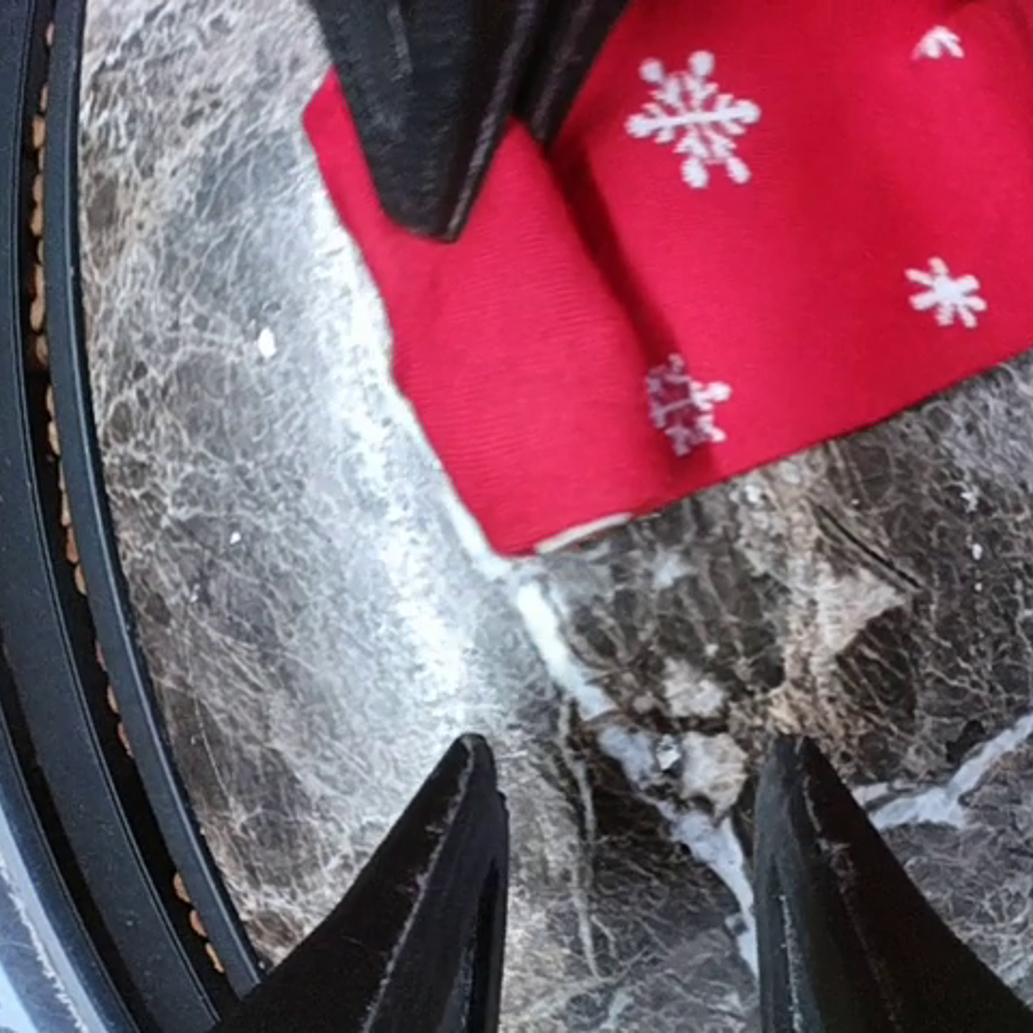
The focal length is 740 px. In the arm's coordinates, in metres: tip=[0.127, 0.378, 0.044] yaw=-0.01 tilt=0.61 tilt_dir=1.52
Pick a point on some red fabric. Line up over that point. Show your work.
Red fabric: pixel (909, 134)
Going straight down, the gripper lands at: (630, 706)
Offset right in the image ≈ 0.043 m
Offset up in the image ≈ 0.090 m
Image right, in the arm's axes = (cos(yaw), sin(yaw)) = (cos(-0.01), sin(-0.01)) = (1.000, -0.010)
Image up, in the arm's axes = (-sin(yaw), cos(yaw)) = (0.010, 1.000)
Move = offset right * image right + offset up * image up = 0.043 * (1.000, -0.010) + 0.090 * (0.010, 1.000) = (0.044, 0.090) m
Goal = tip + move = (0.127, 0.378) + (0.044, 0.090) = (0.171, 0.468) m
Distance to move = sqrt(0.044^2 + 0.090^2) = 0.100 m
Lined up before the move (within 0.02 m)? 0.100 >= 0.02, so no
